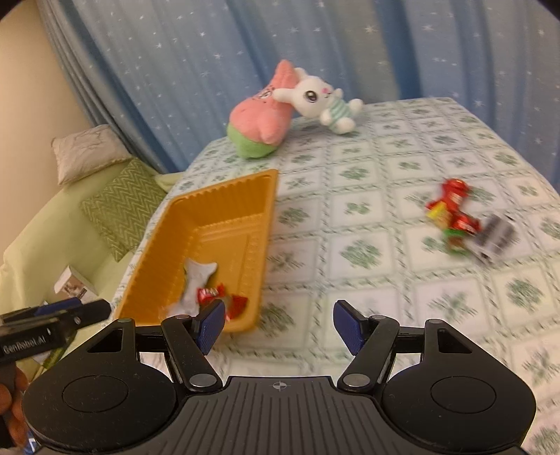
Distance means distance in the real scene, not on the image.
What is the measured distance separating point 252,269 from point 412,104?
2.029 feet

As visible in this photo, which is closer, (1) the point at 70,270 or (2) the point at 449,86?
(2) the point at 449,86

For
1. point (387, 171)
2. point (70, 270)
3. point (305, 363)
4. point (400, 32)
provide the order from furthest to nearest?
point (70, 270) → point (400, 32) → point (387, 171) → point (305, 363)

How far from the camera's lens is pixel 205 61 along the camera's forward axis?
0.79 metres

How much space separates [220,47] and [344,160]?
701 millimetres

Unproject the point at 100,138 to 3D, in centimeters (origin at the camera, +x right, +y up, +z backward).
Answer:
(-99.0, 57.8, -111.9)

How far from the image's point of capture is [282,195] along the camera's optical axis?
0.46 m

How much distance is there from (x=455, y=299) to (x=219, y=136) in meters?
1.08

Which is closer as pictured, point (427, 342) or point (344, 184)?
point (427, 342)

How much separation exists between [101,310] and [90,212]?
1180 mm

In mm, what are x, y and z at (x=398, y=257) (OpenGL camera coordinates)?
(144, -18, -294)

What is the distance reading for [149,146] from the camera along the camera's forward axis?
1269 millimetres

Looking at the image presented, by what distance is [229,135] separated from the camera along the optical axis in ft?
1.88

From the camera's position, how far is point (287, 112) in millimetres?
538

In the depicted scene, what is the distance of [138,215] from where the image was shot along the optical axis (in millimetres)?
1147

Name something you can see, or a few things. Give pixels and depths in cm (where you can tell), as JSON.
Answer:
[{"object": "orange tray", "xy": [214, 200], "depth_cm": 44.1}, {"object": "white rabbit plush", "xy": [320, 100], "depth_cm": 49.8}, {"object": "red snack pack", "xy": [206, 295]}]

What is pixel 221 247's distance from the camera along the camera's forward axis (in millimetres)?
416

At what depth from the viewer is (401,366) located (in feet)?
0.62
